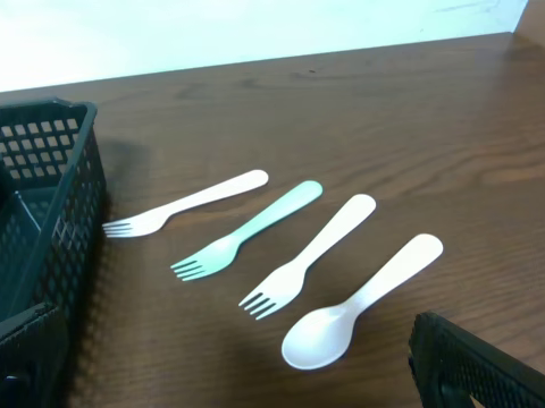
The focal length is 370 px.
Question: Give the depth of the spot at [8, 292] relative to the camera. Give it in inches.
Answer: Roughly 10.4 inches

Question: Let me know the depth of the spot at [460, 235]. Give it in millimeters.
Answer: Roughly 312 millimeters

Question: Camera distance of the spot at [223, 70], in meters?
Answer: Roughly 0.565 meters

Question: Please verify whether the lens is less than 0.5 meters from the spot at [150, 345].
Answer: Yes

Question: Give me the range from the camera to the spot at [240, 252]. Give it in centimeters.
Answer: Roughly 29.8 centimeters

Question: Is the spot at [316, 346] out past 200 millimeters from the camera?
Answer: Yes

